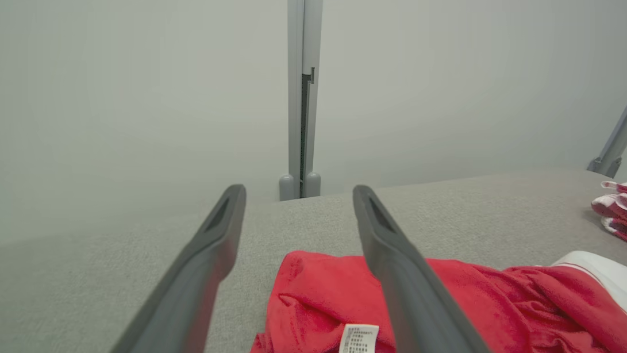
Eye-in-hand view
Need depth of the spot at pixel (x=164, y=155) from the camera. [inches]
The spot at pixel (x=164, y=155) sits about 24.0 in away.
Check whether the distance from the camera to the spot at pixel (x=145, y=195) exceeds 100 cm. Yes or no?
No
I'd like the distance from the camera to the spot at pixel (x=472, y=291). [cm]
The spot at pixel (x=472, y=291) sits about 23.0 cm away.
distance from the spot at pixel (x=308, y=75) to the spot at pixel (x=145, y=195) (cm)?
Around 46.5 cm, point to point.
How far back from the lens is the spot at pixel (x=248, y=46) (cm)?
54.5 cm.
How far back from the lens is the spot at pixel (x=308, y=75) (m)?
About 0.612 m from the camera.
